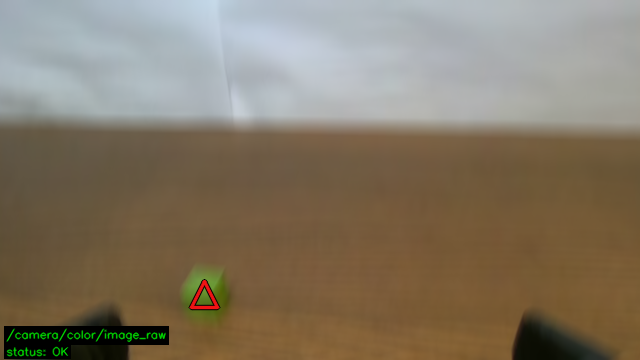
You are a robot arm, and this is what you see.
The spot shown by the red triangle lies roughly 9.2 in from the fingertips.
